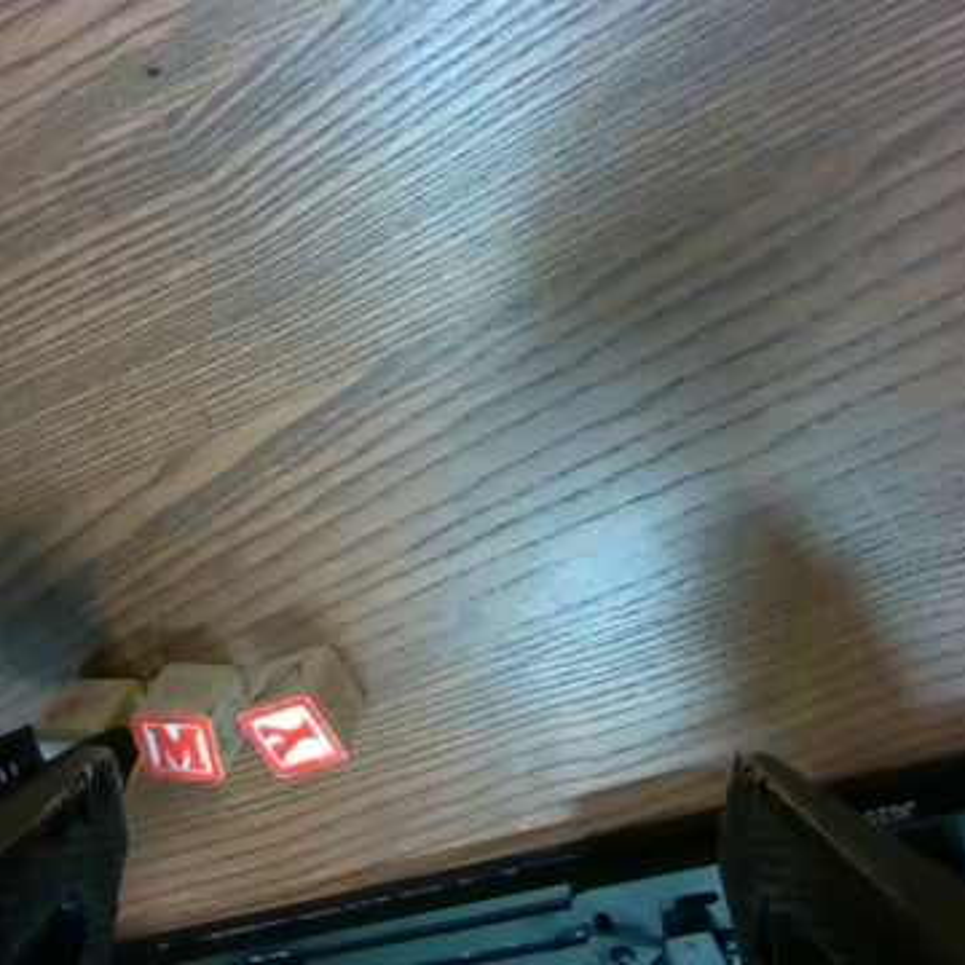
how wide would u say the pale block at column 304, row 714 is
About 0.042 metres across.
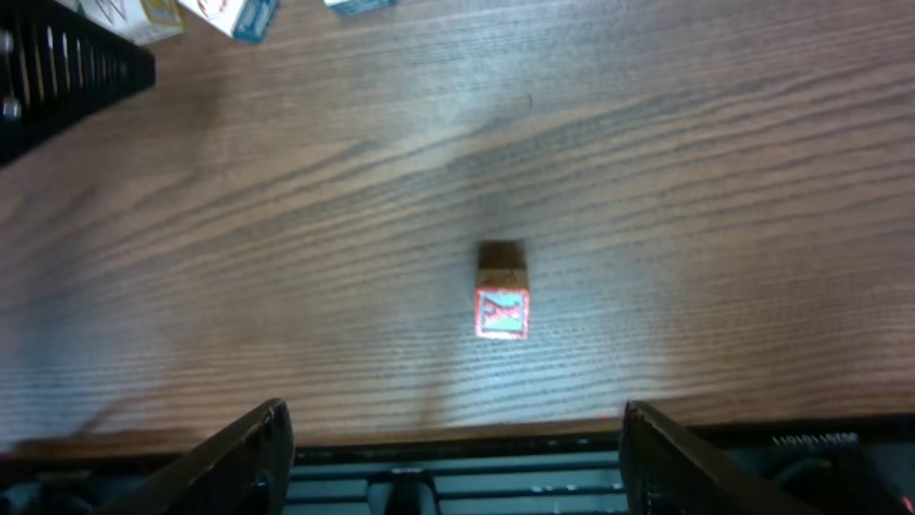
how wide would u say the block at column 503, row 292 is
About 0.029 metres across.
